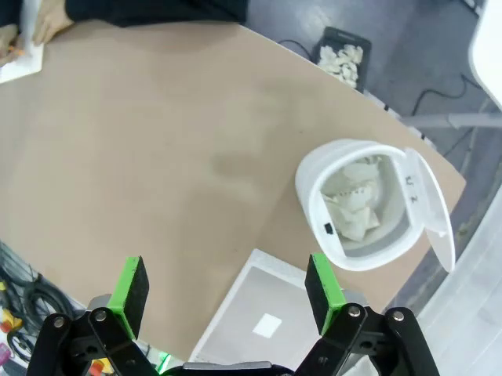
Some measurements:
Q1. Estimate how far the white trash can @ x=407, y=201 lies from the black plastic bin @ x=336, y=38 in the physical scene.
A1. Somewhere around 1.09 meters.

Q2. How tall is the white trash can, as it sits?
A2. I'd say 0.23 meters.

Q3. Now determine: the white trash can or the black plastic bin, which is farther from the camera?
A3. The black plastic bin, by depth.

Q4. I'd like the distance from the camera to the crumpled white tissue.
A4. The crumpled white tissue sits about 0.37 meters away.

